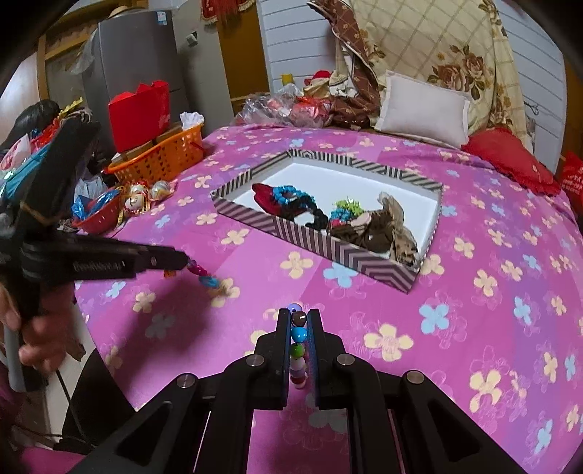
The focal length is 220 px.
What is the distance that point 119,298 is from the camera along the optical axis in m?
0.255

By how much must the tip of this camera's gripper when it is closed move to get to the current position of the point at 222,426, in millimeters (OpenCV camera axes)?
(-20, 7, -84)

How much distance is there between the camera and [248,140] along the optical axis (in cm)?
68.9

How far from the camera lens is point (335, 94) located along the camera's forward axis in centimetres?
79.7

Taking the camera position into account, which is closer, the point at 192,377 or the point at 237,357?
the point at 192,377

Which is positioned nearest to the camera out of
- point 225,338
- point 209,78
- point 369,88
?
point 225,338

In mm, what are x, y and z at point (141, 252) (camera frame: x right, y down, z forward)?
(-107, -4, 132)

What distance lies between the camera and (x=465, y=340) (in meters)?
0.164

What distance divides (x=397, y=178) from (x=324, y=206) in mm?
151

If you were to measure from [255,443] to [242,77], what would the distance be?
1642 mm

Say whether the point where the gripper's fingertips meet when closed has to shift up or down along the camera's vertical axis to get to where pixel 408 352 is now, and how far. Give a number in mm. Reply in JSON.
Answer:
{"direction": "down", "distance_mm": 47}

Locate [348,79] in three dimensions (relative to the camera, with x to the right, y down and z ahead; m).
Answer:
(0.254, -0.827, 0.769)

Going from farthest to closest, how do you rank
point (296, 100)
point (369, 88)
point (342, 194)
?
point (296, 100) → point (369, 88) → point (342, 194)

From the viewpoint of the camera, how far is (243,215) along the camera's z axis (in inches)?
12.41

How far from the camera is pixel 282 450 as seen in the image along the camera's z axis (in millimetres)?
126

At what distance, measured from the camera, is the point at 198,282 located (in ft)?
0.856

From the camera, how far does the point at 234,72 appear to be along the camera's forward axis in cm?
105.6

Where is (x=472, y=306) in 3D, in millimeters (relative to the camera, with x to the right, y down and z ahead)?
(197, 53, 187)

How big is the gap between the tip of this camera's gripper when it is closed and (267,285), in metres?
0.121

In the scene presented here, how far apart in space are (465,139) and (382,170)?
0.660 m

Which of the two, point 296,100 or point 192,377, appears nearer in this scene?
point 192,377

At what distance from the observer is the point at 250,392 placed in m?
0.064

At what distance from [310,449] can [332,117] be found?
1.061m

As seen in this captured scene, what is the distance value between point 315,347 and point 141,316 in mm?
250

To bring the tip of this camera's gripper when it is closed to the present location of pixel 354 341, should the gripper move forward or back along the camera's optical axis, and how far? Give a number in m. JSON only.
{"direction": "forward", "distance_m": 0.059}

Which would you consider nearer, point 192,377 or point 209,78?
point 192,377

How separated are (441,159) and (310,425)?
24.04 inches
